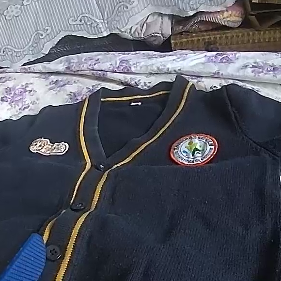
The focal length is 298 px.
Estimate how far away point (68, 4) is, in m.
0.61
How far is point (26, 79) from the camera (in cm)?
53.8
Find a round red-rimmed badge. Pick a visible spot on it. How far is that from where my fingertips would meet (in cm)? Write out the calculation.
Where the fingertips would meet: at (169, 229), depth ~ 12.9 cm
Round red-rimmed badge: at (194, 150), depth ~ 31.3 cm
Ahead = object depth - fingertip depth = 31.3 - 12.9 = 18.4 cm
Right of the fingertips ~ 2.7 cm
Down from the fingertips ~ -3.4 cm
Straight-line distance = sqrt(ahead**2 + right**2 + down**2) = sqrt(18.4**2 + 2.7**2 + (-3.4)**2) = 18.9 cm
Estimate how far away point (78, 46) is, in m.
0.67
